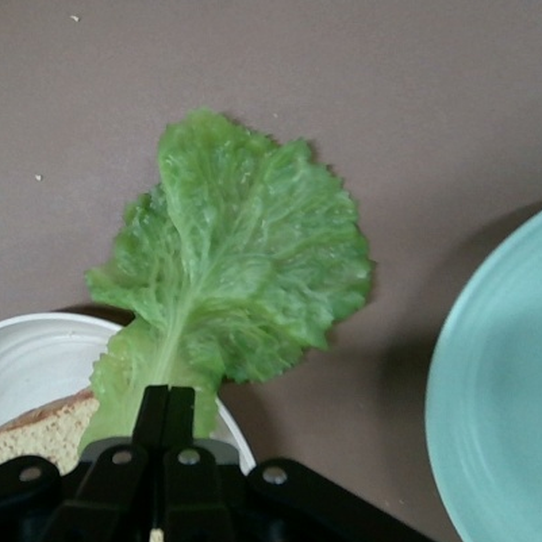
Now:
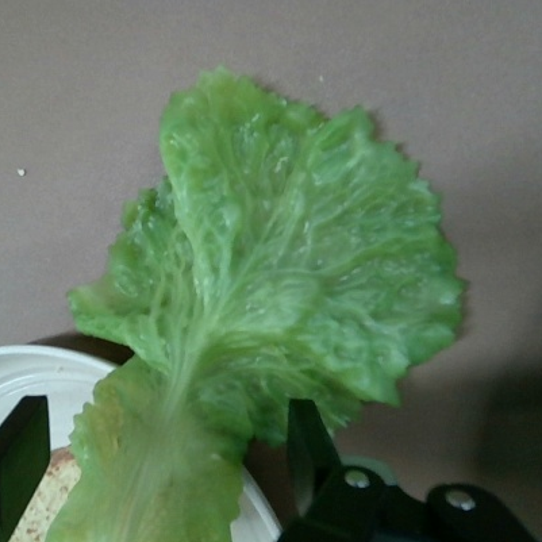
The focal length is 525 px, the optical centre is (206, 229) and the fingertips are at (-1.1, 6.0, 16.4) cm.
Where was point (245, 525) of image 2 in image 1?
[220, 437]
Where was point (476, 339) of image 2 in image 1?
[381, 302]
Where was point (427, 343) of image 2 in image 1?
[346, 305]
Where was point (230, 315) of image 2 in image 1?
[209, 286]
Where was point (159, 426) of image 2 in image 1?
[159, 367]
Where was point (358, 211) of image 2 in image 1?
[300, 213]
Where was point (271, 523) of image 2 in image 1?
[239, 437]
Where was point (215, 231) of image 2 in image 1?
[198, 226]
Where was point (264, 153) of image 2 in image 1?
[233, 169]
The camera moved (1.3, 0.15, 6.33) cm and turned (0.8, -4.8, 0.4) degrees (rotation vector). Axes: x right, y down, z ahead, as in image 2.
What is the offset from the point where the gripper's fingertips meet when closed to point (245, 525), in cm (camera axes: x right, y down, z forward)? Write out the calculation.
Match in image 1: (220, 437)
Lens distortion: small
Corrected for the turn = (220, 437) rotated by (-0.8, 4.8, -0.4) degrees = (266, 447)
Shift in y = 447 - 525 = -78 px
Pixels from centre = 447 - 229 = 218 px
Depth = (focal length * move down - pixels from centre * move ahead) / shift = (525 * 0.15 - 218 * 6.33) / (-78) = (78.75 - 1379.94) / (-78) = -1301.19 / (-78) = 16.7 cm
Right of the camera = (x - centre x) * depth / focal length = (245 - 206) * 16.7 / 525 = 1.2 cm
Down from the camera = (y - centre y) * depth / focal length = (525 - 229) * 16.7 / 525 = 9.4 cm
From the fingertips = (right, down, depth) - fingertips = (1.2, 9.4, 16.7) - (-1.1, 6.0, 16.4) = (2.3, 3.4, 0.3) cm
Would closing now pinch that exact spot? no
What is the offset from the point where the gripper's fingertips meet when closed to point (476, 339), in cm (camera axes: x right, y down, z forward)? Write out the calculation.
Match in image 1: (381, 302)
Lens distortion: small
Corrected for the turn = (381, 302) rotated by (-0.8, 4.8, -0.4) degrees = (432, 311)
Shift in x = 432 - 476 = -44 px
Pixels from centre = 432 - 206 = 226 px
Depth = (focal length * move right - pixels from centre * move ahead) / shift = (525 * 1.3 - 226 * 6.33) / (-44) = (682.5 - 1430.58) / (-44) = -748.08 / (-44) = 17.0 cm
Right of the camera = (x - centre x) * depth / focal length = (476 - 206) * 17.0 / 525 = 8.7 cm
Down from the camera = (y - centre y) * depth / focal length = (339 - 229) * 17.0 / 525 = 3.6 cm
From the fingertips = (right, down, depth) - fingertips = (8.7, 3.6, 17.0) - (-1.1, 6.0, 16.4) = (9.8, -2.4, 0.6) cm
Would closing now pinch that exact spot? no
